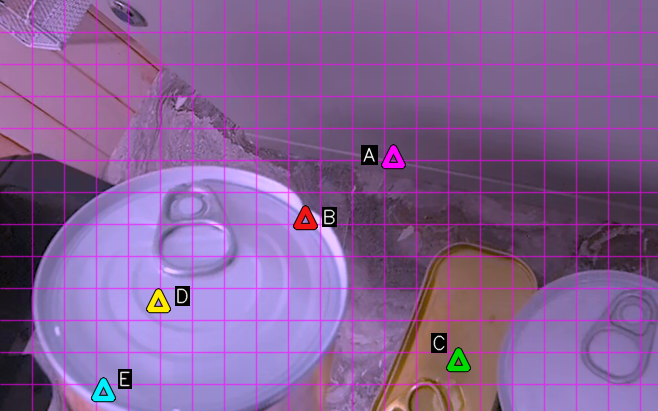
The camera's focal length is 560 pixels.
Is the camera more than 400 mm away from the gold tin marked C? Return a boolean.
false
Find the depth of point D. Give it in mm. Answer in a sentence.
The photo places point D at a depth of 133 mm.
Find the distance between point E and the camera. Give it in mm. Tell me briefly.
Point E lies at roughly 117 mm from the camera.
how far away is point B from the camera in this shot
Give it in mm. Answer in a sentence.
From where the picture was taken, point B is about 149 mm away.
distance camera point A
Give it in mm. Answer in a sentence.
The camera sees point A at a depth of 367 mm.
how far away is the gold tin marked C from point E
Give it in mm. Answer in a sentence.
Point E and the gold tin marked C are 178 mm apart.
